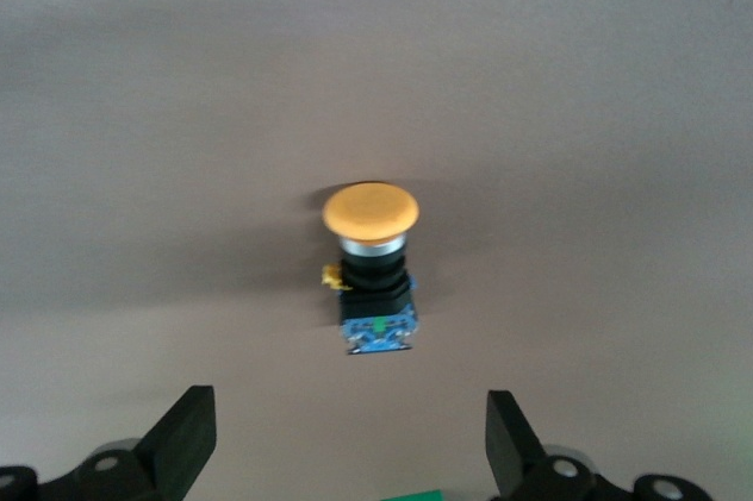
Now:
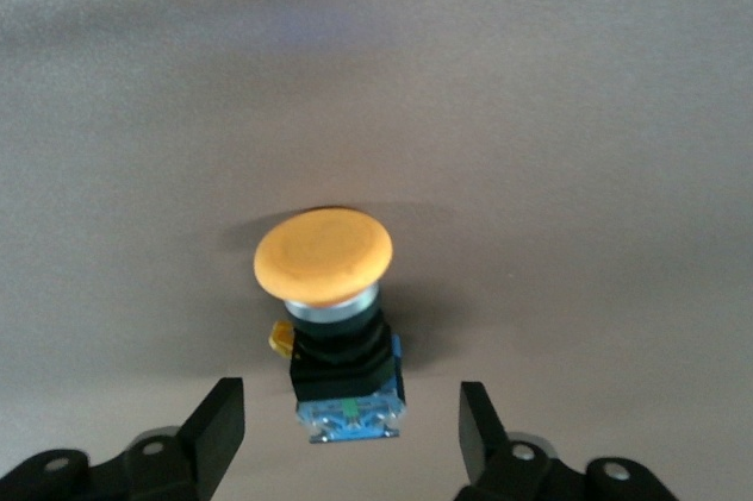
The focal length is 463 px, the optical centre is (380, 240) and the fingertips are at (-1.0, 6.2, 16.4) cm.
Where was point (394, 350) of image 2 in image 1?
[412, 284]
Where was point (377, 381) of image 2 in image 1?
[400, 304]
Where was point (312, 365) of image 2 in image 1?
[356, 291]
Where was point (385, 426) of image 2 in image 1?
[402, 341]
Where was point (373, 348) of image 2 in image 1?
[400, 279]
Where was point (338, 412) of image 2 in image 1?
[371, 328]
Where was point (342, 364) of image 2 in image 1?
[378, 290]
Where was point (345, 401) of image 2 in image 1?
[376, 319]
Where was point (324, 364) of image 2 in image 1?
[365, 290]
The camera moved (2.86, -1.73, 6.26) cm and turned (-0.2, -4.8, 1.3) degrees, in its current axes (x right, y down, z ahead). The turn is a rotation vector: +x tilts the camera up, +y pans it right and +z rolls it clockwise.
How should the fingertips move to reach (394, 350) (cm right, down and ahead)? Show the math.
Match in image 1: (412, 284)
Lens distortion: small
With the camera's turn undone = (412, 284) rotated by (0.2, 4.8, -1.3) degrees = (452, 282)
Parallax in y = 282 - 350 = -68 px
Pixels from centre = 282 - 240 = 42 px
Depth = (focal length * move down - pixels from centre * move ahead) / parallax = (463 * (-1.73) - 42 * 6.26) / (-68) = (-800.99 - 262.92) / (-68) = -1063.91 / (-68) = 15.6 cm
Right of the camera = (x - centre x) * depth / focal length = (394 - 380) * 15.6 / 463 = 0.5 cm
Down from the camera = (y - centre y) * depth / focal length = (350 - 240) * 15.6 / 463 = 3.7 cm
From the fingertips = (right, down, depth) - fingertips = (0.5, 3.7, 15.6) - (-1.0, 6.2, 16.4) = (1.5, -2.5, -0.8) cm
Would closing now pinch that exact spot? no
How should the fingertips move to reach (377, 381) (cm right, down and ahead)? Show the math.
Match in image 1: (400, 304)
Lens distortion: small
With the camera's turn undone = (400, 304) rotated by (0.2, 4.8, -1.3) degrees = (441, 302)
Parallax in y = 302 - 381 = -79 px
Pixels from centre = 302 - 240 = 62 px
Depth = (focal length * move down - pixels from centre * move ahead) / parallax = (463 * (-1.73) - 62 * 6.26) / (-79) = (-800.99 - 388.12) / (-79) = -1189.11 / (-79) = 15.1 cm
Right of the camera = (x - centre x) * depth / focal length = (377 - 380) * 15.1 / 463 = -0.1 cm
Down from the camera = (y - centre y) * depth / focal length = (381 - 240) * 15.1 / 463 = 4.6 cm
From the fingertips = (right, down, depth) - fingertips = (-0.1, 4.6, 15.1) - (-1.0, 6.2, 16.4) = (0.9, -1.6, -1.3) cm
Would closing now pinch that exact spot? maybe
